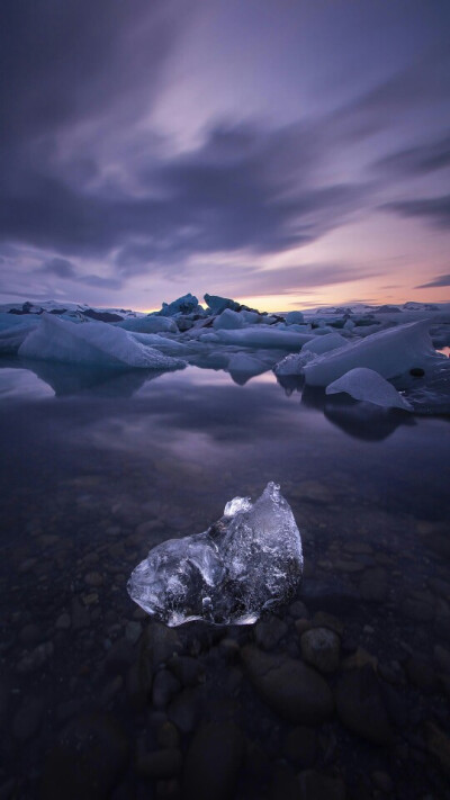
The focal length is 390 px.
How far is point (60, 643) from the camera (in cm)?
58.7
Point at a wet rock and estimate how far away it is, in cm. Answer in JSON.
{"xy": [288, 686], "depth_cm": 53.4}
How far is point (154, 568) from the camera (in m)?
0.682
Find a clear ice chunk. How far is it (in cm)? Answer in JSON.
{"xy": [224, 566], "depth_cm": 69.3}
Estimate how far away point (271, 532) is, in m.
0.725
